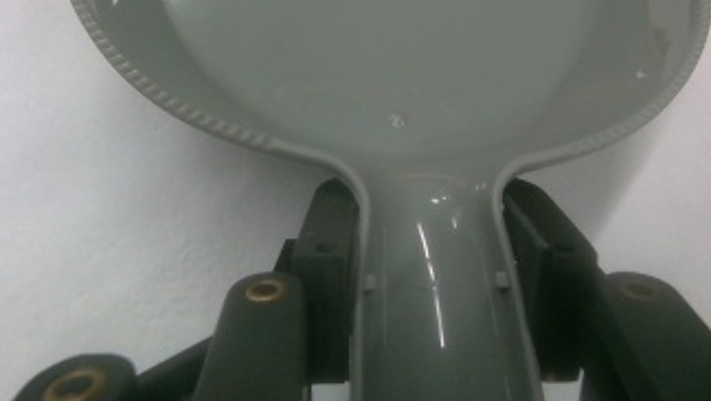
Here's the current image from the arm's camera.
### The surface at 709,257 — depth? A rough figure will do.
6 in

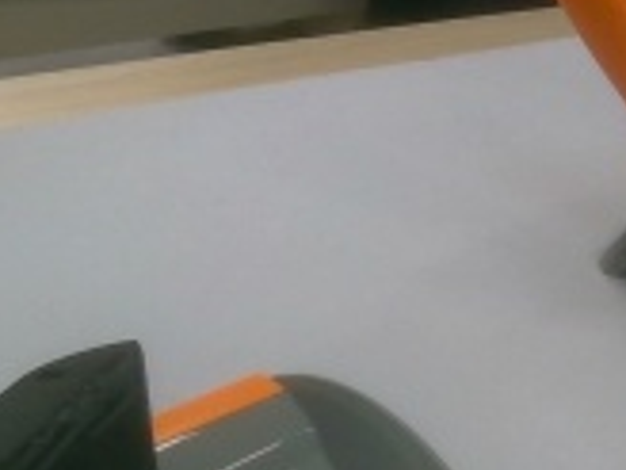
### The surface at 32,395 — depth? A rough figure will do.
3 in

